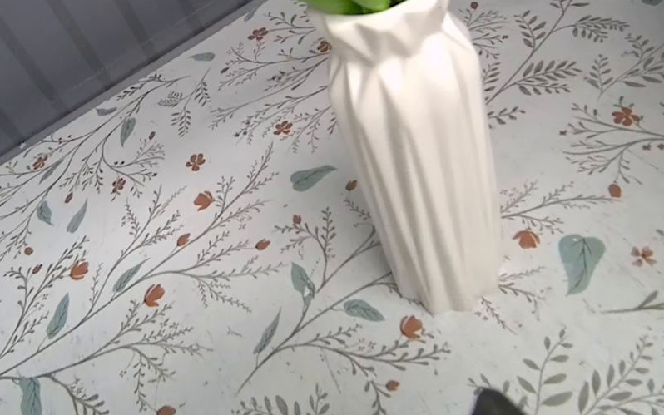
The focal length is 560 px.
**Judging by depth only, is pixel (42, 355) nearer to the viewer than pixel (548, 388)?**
nope

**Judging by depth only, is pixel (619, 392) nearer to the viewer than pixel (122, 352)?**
yep

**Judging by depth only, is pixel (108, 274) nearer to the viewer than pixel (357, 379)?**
nope

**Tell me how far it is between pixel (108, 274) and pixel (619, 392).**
about 29.7 centimetres

